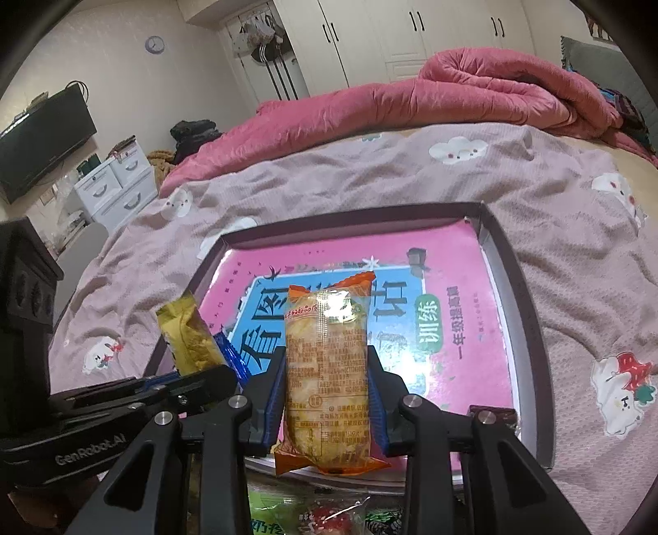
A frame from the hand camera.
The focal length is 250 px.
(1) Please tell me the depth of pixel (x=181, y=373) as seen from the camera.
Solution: 12.5 centimeters
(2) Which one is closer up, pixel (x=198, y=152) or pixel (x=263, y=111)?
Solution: pixel (x=198, y=152)
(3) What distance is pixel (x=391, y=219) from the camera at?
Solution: 23.7 centimeters
